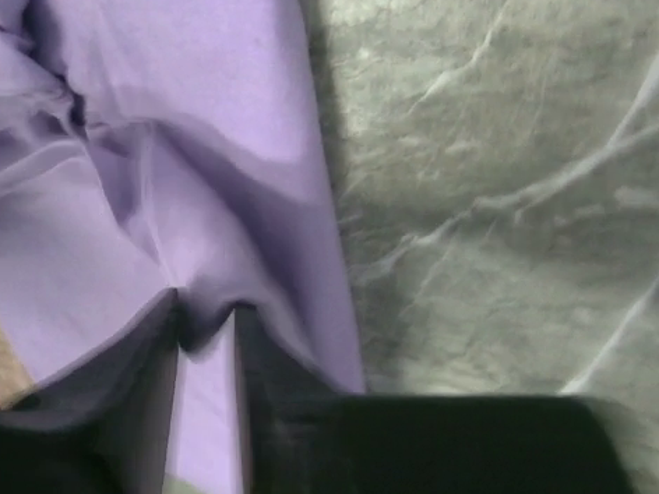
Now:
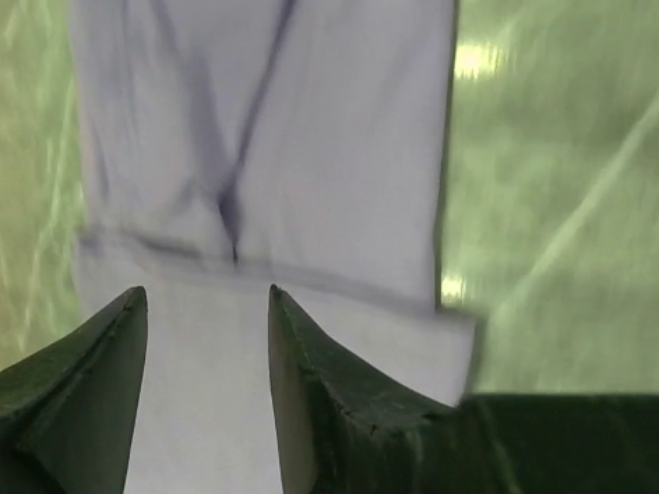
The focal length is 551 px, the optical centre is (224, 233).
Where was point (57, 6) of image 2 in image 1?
out of view
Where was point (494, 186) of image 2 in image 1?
hidden
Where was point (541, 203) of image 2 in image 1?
hidden
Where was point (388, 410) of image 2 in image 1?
on the gripper
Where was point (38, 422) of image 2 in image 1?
on the gripper
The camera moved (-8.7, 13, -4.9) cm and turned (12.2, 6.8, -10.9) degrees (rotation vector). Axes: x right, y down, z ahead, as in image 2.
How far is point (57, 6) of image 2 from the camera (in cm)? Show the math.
In image 1: out of view, so can't triangulate
Estimated depth ≈ 36.0 cm
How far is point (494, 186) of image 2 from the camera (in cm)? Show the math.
In image 1: hidden, so can't triangulate
Estimated depth ≈ 22.6 cm
